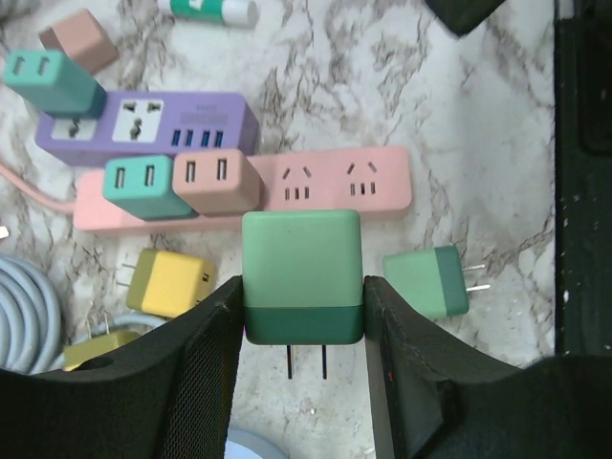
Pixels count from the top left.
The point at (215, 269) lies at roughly 0.291 m from the camera.
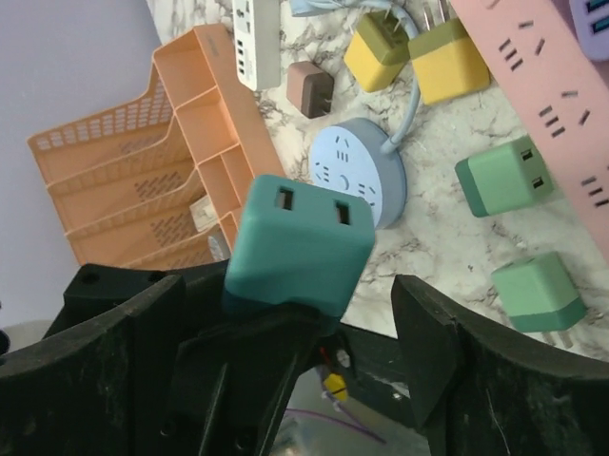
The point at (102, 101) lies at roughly 0.782 m from the camera.
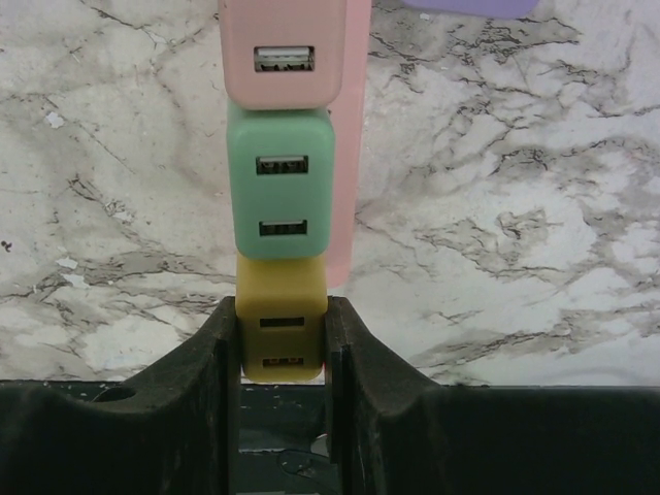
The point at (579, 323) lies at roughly 0.275 m from the camera.
